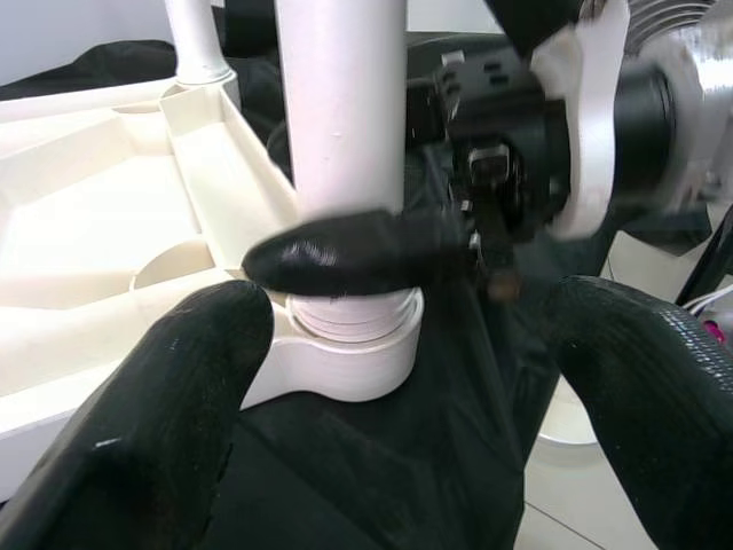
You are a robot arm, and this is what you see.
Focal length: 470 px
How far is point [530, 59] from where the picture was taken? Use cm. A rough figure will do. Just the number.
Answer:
13
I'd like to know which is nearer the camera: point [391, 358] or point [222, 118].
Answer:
point [391, 358]
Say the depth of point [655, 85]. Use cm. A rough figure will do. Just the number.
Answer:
13
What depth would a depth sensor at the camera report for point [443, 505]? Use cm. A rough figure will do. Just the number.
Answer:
18
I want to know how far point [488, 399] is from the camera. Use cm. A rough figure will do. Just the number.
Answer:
22
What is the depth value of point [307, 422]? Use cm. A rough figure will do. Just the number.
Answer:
21
